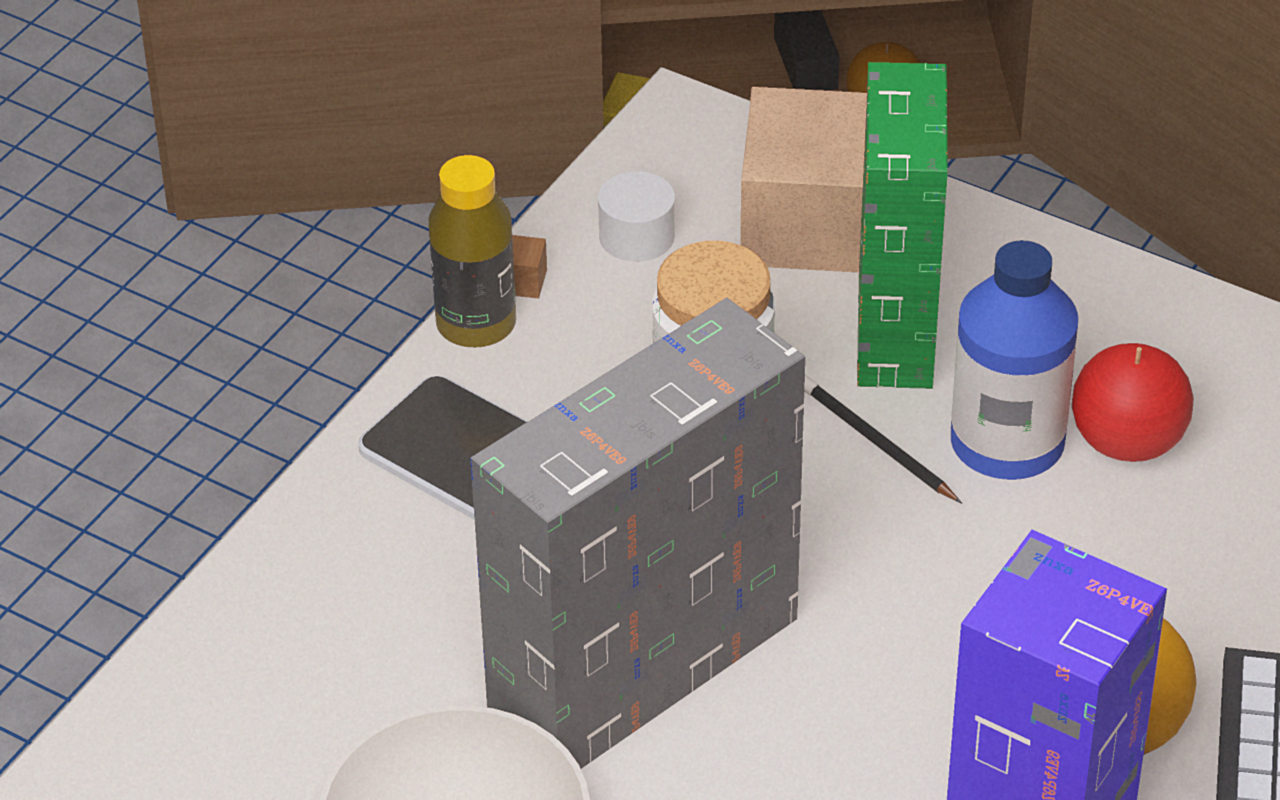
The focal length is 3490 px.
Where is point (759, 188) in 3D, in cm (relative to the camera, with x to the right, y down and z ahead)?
(6.8, -12.0, 197.7)

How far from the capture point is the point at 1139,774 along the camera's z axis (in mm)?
1689

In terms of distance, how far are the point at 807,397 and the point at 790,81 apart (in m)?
1.638

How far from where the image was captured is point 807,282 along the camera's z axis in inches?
79.21

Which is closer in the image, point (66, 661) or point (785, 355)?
point (785, 355)

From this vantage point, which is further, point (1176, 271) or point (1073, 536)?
point (1176, 271)

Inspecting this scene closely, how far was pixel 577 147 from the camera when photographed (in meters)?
3.415

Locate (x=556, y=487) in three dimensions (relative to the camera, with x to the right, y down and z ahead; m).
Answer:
(-0.039, 0.041, 1.632)

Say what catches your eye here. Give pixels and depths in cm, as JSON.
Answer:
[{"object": "box", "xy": [642, 531], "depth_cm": 167.8}, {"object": "pencil", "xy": [878, 439], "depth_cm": 191.3}]

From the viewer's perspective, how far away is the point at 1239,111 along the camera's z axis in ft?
10.536

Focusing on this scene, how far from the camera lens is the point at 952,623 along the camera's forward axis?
5.996 feet

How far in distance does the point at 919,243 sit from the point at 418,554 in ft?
1.036

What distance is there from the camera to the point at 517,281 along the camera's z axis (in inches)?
78.66

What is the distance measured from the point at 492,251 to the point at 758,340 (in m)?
0.274

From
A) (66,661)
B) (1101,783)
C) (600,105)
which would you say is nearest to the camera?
(1101,783)

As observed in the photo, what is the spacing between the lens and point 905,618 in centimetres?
183.0

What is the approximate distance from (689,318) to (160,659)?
12.92 inches

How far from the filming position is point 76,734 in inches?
70.14
